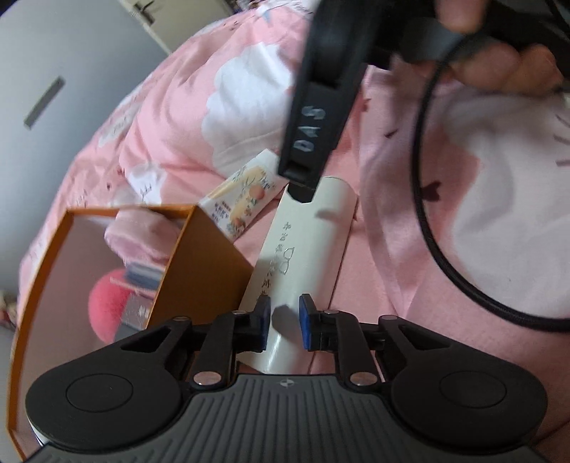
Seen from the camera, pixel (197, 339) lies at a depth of 9.4 cm.
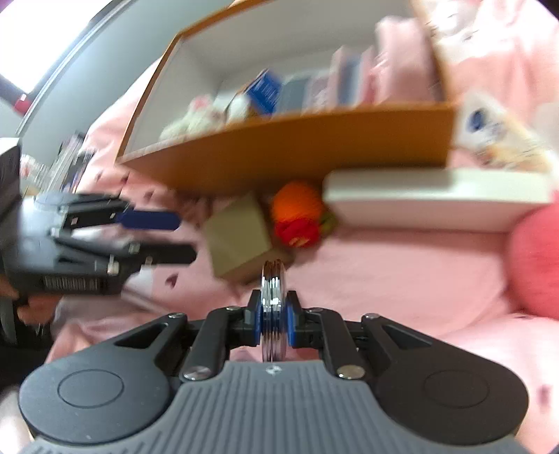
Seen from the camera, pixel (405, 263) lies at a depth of 18.1 cm.
